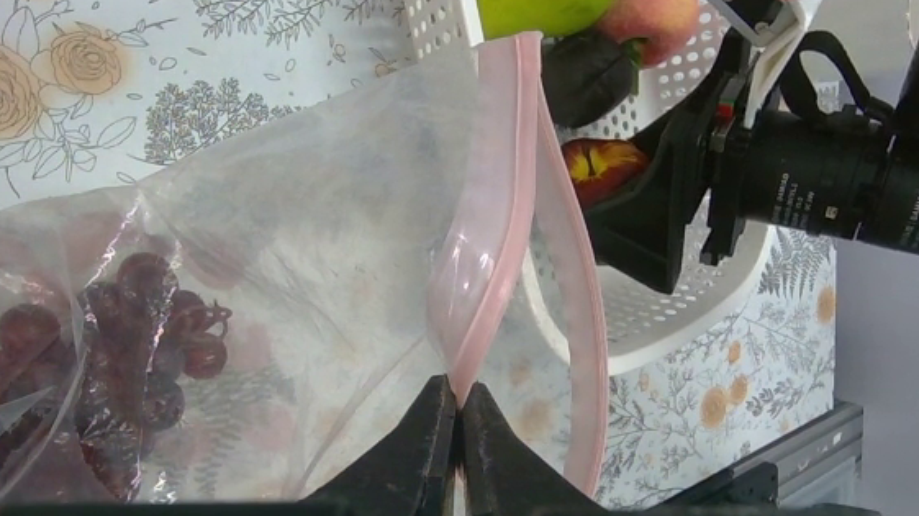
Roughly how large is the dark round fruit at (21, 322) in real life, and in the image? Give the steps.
True size ≈ 2.1 cm
Endpoints: (10, 307), (42, 349)
Apparent size = √((42 − 10)² + (349 − 307)²) = 53 px
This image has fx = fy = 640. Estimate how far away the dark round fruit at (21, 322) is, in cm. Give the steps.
Depth = focal length × true size ÷ apparent size = 640 × 2.1 ÷ 53 = 25.4 cm
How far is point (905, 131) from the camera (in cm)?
27.6
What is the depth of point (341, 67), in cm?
34.4
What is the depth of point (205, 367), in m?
0.31
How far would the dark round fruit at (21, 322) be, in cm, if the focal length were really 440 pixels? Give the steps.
Depth = focal length × true size ÷ apparent size = 440 × 2.1 ÷ 53 = 17.4 cm
